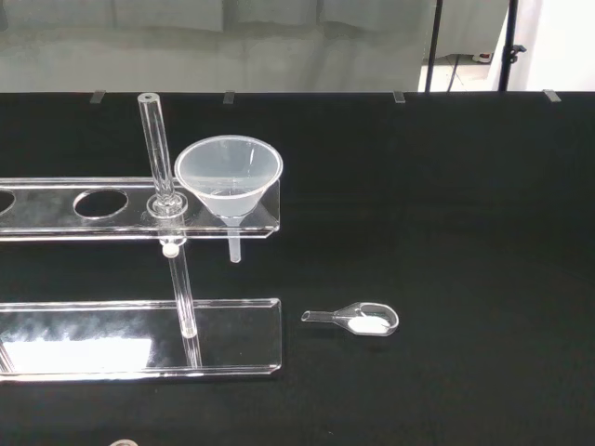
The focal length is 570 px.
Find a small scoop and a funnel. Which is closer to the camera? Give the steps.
Small scoop: pixel (358, 319), depth ≈ 62.8 cm
Funnel: pixel (230, 177), depth ≈ 51.2 cm
Compare the depths: 51.2 < 62.8
Answer: funnel
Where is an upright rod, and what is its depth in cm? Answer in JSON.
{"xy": [160, 153], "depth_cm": 46.1}
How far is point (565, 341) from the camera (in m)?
0.62
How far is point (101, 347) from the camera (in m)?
0.60
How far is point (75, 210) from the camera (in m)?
0.50
